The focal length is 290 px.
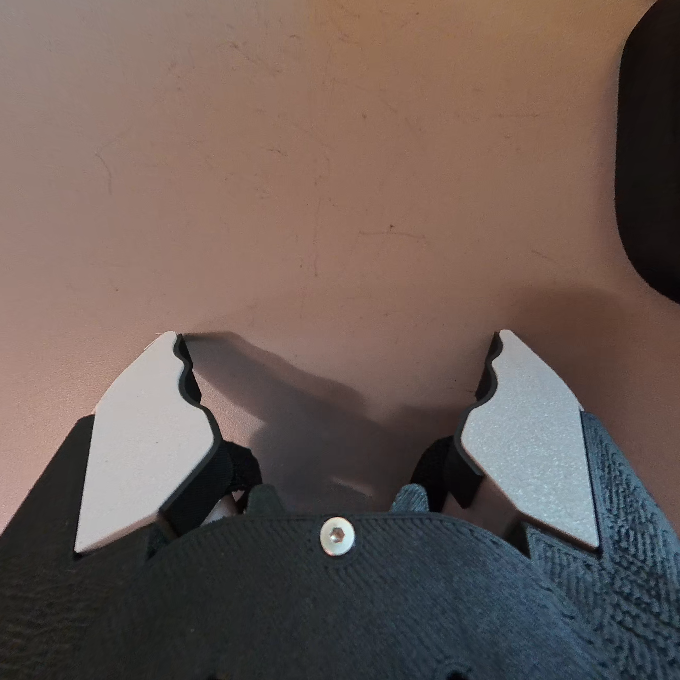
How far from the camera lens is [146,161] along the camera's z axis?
0.150 meters

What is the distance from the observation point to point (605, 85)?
0.516 ft

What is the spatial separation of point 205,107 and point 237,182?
5.0cm

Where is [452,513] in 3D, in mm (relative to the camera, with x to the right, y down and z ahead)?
(47, 72, 119)

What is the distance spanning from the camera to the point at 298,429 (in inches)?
5.00

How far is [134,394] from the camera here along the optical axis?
0.084 meters

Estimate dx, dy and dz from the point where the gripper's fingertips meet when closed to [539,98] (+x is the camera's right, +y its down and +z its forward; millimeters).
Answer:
(110, -122, 13)

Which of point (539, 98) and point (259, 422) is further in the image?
point (539, 98)

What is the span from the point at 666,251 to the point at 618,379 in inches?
2.39

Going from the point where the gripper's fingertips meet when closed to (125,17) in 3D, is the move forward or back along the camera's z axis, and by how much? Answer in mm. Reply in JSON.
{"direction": "forward", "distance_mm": 23}

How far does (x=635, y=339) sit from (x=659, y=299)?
0.024 metres

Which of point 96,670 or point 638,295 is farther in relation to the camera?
point 638,295

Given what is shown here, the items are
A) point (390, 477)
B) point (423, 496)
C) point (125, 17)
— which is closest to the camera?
point (423, 496)

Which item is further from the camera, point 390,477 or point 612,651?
point 390,477

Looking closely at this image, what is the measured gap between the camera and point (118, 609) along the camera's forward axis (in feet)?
0.137

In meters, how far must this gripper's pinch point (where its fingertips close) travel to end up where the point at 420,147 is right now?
0.103

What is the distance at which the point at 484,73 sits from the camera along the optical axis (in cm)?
15.9

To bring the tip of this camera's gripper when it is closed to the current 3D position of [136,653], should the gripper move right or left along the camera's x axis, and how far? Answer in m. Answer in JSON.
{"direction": "left", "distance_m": 0.026}

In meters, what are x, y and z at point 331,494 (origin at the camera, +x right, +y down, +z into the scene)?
(-0.004, 0.066, 0.122)

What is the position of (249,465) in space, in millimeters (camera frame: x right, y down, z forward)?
(-40, 55, 125)

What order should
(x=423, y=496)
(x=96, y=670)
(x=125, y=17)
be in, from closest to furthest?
(x=96, y=670) → (x=423, y=496) → (x=125, y=17)

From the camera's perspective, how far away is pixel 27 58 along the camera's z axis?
0.161 m

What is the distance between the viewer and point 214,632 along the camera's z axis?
40mm

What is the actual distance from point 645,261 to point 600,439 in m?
0.118

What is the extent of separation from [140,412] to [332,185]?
13.2cm

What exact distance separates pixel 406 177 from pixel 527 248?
7.1cm

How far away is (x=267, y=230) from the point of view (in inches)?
5.67
